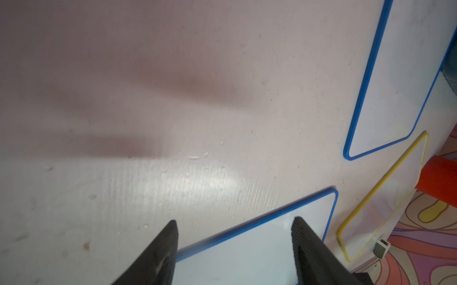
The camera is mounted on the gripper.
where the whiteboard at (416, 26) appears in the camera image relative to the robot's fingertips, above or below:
Above
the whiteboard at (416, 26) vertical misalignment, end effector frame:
Up by 12cm
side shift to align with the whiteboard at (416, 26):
Right by 24cm
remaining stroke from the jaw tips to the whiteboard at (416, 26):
18cm
